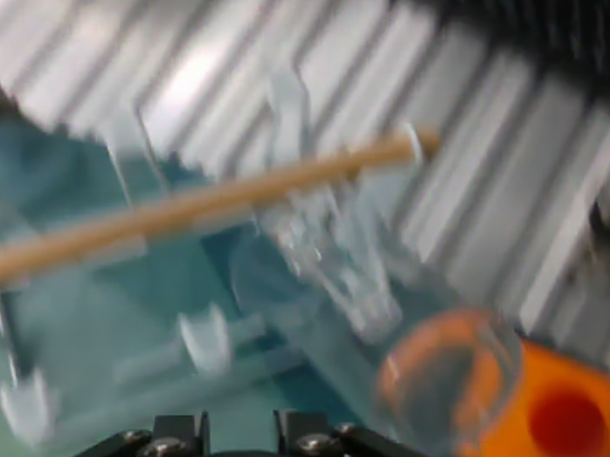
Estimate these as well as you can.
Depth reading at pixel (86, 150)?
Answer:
Pixel (86, 150) sits about 0.515 meters away.
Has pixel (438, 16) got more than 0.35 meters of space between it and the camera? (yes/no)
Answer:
Yes
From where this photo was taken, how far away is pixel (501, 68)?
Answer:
Looks like 0.576 meters.
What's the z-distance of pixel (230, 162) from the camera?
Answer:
Depth: 0.539 meters.
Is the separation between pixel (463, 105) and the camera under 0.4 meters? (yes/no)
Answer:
No
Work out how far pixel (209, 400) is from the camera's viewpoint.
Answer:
The camera is 0.496 meters from pixel (209, 400).
